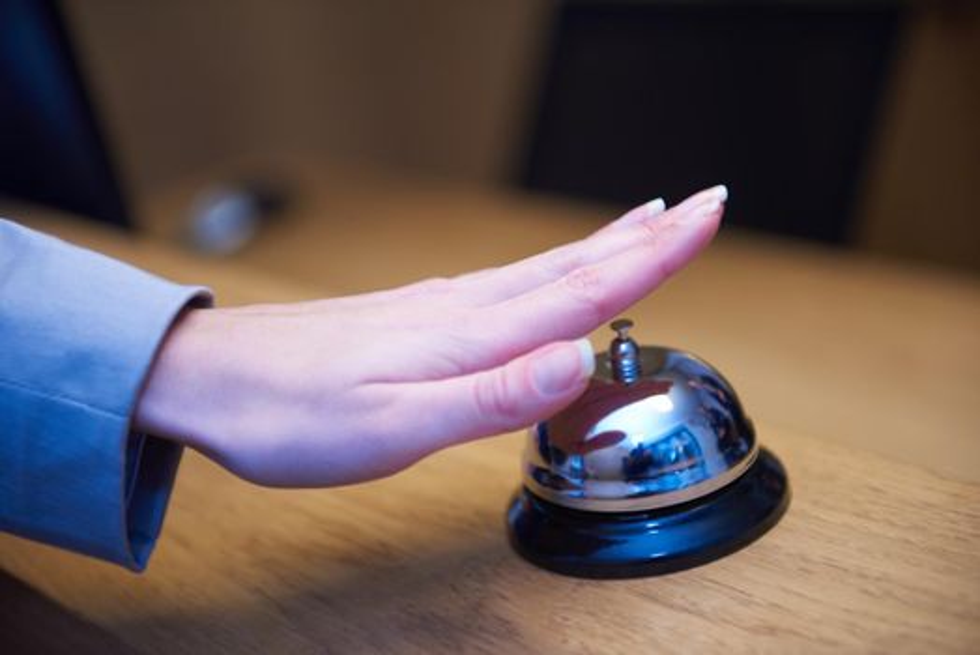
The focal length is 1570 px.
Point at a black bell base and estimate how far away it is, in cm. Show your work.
Position in the image: (649, 528)
Edges: (515, 547), (788, 506)
Span in pixels = sqrt((788 - 515)^2 + (547 - 506)^2) = 276 px
Real span ≈ 8.3 cm
Depth = focal length * real span / span in pixels = 1570 * 8.3 / 276 = 47.2 cm
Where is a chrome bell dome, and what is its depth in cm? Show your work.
Position in the image: (642, 435)
Edges: (524, 468), (741, 407)
Span in pixels = sqrt((741 - 524)^2 + (468 - 407)^2) = 225 px
Real span ≈ 6.9 cm
Depth = focal length * real span / span in pixels = 1570 * 6.9 / 225 = 48.1 cm
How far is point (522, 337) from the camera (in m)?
0.483
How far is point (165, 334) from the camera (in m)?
0.488
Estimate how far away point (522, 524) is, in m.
0.496
